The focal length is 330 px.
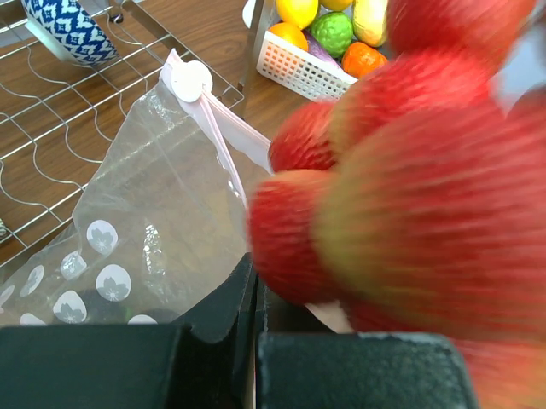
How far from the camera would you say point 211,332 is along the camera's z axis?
0.07 metres

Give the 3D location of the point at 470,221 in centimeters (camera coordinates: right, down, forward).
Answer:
(2.7, 0.2, 4.7)

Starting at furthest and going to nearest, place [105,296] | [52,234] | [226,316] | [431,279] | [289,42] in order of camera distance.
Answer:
[289,42], [52,234], [105,296], [226,316], [431,279]

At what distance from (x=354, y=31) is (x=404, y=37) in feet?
1.91

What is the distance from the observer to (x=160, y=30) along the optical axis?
0.45 m

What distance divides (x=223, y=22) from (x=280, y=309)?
0.61 meters

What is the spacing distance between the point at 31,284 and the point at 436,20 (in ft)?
0.93

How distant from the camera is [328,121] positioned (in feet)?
0.26

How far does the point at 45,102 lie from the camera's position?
410 mm

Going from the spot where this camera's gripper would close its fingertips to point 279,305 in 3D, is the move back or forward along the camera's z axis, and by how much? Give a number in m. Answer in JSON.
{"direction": "back", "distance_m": 0.056}

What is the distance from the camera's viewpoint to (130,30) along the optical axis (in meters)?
0.50

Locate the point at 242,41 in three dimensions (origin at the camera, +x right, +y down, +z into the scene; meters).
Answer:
(-0.062, -0.289, 0.576)

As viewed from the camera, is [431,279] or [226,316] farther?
[226,316]

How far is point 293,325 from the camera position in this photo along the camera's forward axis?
79 millimetres

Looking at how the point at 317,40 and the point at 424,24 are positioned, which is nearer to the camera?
the point at 424,24

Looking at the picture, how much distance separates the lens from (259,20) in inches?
13.54

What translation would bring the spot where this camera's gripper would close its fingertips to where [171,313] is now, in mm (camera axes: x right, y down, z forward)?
(-66, 49, 81)

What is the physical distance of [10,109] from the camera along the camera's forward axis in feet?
1.30

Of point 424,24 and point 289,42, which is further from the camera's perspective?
point 289,42

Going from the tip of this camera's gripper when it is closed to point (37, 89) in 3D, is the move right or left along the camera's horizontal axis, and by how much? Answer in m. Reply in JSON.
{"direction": "left", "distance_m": 0.294}

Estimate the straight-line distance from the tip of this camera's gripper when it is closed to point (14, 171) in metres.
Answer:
0.38

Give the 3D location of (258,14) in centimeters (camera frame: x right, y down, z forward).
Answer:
(-2.0, -19.8, 33.7)

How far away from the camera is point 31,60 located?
16.76 inches

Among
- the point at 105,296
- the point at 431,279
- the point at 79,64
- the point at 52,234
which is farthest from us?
the point at 79,64

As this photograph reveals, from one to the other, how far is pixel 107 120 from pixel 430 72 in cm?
45.7

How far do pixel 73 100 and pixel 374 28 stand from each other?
473mm

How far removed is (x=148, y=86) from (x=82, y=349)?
503 mm
